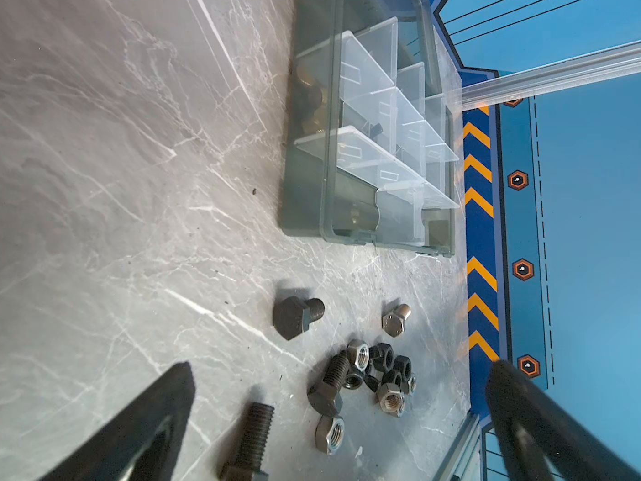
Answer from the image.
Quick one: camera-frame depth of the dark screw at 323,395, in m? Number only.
0.232

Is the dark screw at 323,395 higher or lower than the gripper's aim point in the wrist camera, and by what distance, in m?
0.136 down

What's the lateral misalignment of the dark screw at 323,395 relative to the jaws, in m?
0.012 left

